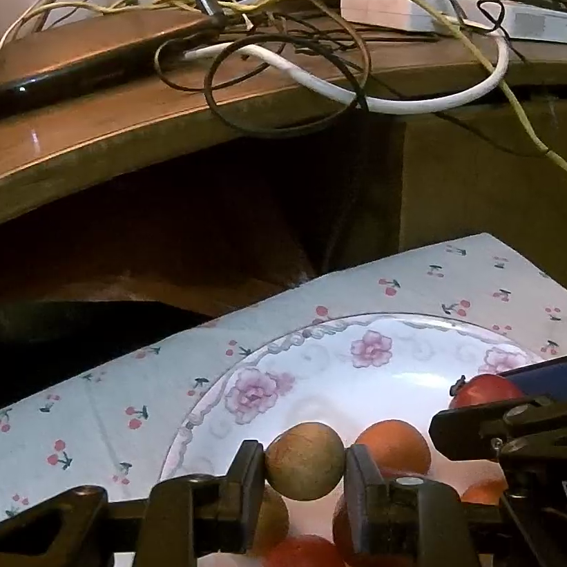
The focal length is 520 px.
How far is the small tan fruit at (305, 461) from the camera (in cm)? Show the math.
True size ≈ 2.3 cm
Edges: (305, 423), (305, 500)
Size in the image = 500 - 423 = 77 px
Depth = focal length × true size / size in the image = 520 × 2.3 / 77 = 15.5 cm
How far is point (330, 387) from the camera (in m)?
0.24
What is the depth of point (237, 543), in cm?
10.3
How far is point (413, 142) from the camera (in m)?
0.29
